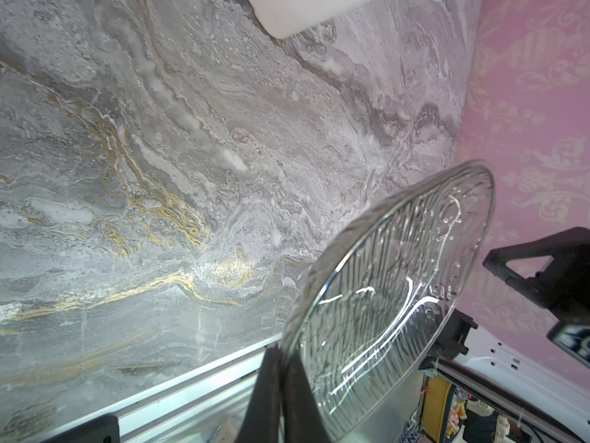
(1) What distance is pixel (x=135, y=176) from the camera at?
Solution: That's 21.5 cm.
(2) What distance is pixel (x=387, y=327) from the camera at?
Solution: That's 15.1 cm.
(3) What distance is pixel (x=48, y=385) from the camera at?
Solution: That's 20.2 cm.
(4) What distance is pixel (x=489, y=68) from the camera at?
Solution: That's 66.8 cm.
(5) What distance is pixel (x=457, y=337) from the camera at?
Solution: That's 44.7 cm.
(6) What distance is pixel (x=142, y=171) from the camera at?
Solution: That's 21.9 cm.
